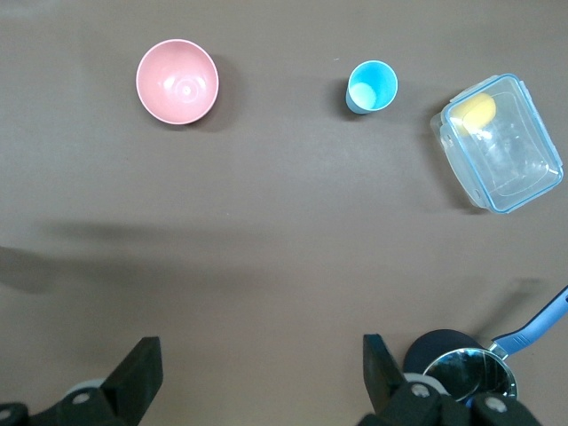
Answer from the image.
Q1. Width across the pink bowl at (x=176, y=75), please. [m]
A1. 0.133 m

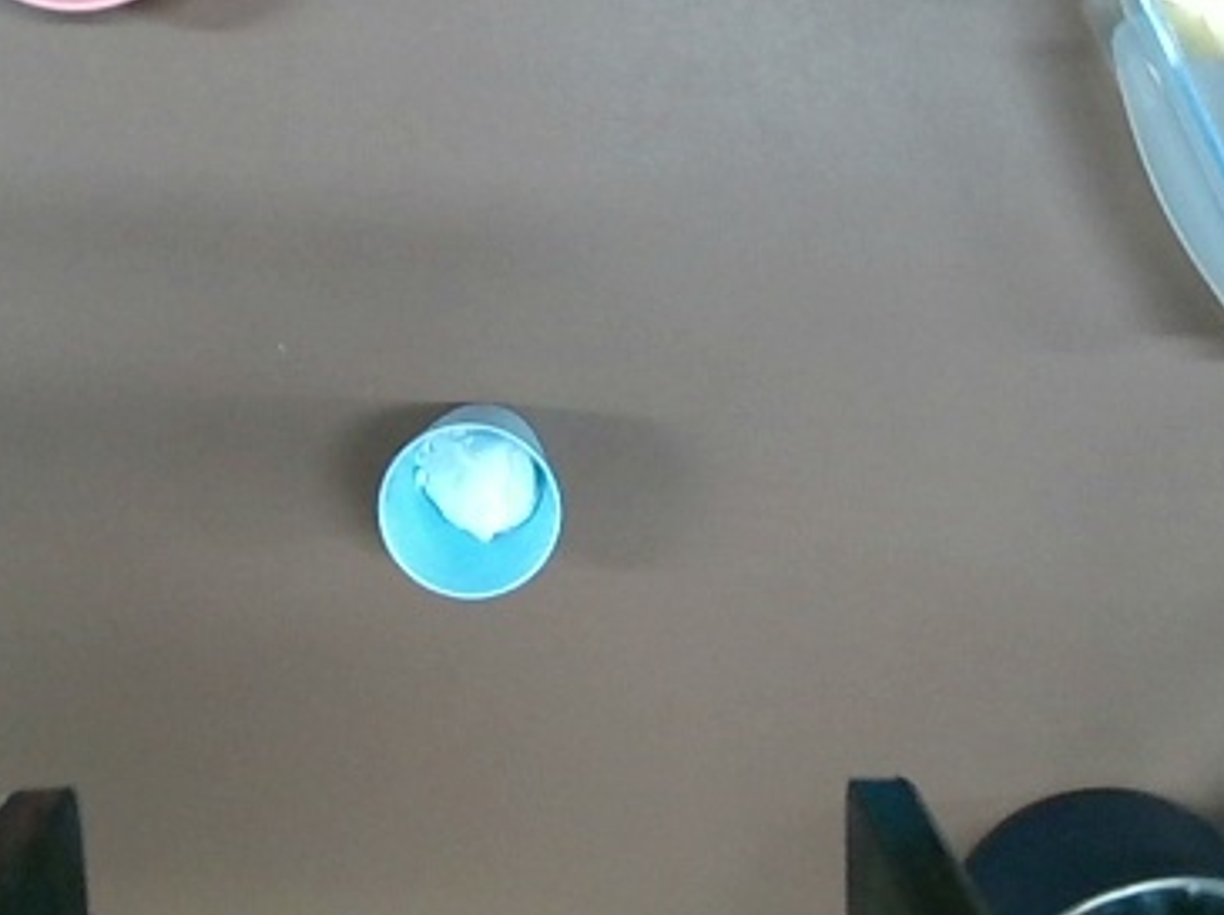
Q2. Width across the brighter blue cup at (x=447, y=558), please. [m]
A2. 0.084 m

